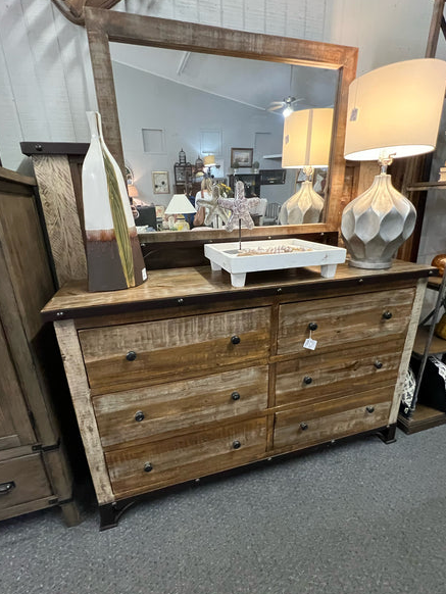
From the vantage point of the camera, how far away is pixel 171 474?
3.81 feet

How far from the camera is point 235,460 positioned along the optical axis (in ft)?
4.09

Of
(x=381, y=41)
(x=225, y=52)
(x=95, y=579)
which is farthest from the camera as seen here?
(x=381, y=41)

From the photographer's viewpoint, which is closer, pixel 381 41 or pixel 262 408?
pixel 262 408

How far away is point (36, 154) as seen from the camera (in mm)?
1095

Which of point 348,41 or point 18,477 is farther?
point 348,41

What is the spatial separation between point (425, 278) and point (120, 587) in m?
1.63

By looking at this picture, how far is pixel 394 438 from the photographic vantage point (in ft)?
5.02

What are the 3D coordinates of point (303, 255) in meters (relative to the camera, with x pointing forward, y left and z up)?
(1.06, -0.29, 0.14)

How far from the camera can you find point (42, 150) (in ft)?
3.56

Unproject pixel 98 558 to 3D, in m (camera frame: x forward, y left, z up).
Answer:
(1.04, 0.45, -0.96)

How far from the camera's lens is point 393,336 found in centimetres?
131

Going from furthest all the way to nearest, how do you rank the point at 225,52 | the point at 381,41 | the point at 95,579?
1. the point at 381,41
2. the point at 225,52
3. the point at 95,579

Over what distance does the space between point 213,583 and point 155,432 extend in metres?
0.53

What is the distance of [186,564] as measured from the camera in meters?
1.01

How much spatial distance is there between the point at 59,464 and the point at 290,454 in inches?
37.4

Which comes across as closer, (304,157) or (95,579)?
(95,579)

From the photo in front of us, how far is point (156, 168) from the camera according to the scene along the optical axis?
1.23 m

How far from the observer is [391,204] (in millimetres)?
1178

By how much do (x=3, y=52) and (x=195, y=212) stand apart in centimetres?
86

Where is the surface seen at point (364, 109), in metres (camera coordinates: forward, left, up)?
(1.17, -0.55, 0.72)

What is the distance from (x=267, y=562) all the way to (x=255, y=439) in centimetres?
41

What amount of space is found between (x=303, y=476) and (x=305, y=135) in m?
1.58
